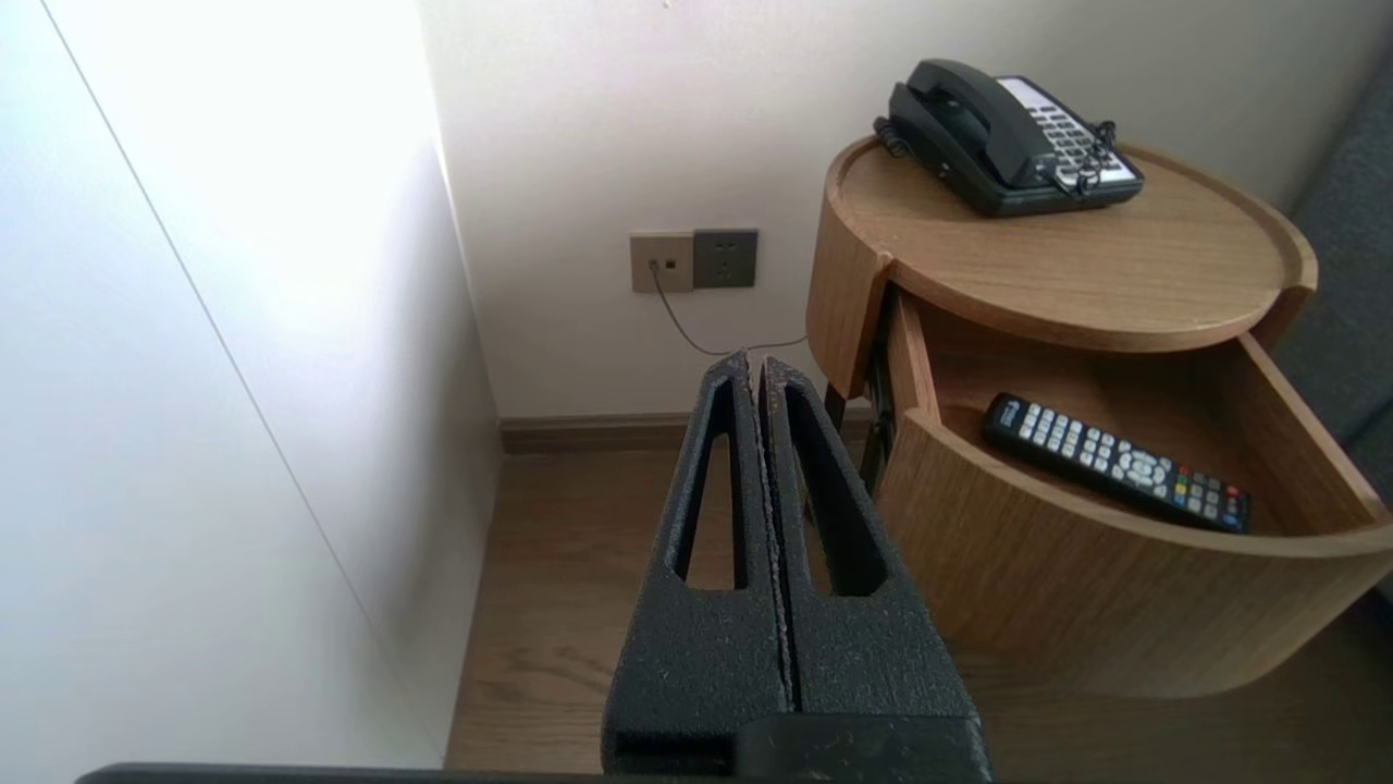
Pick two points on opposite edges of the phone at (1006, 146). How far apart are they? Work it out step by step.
Real size ≈ 23.6 cm
Opposite edges: (895, 88), (1112, 203)
Size in pixels = sqrt((1112 - 895)^2 + (203 - 88)^2) = 246 px
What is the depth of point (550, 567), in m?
1.046
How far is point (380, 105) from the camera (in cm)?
63.4
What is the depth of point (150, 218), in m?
0.336
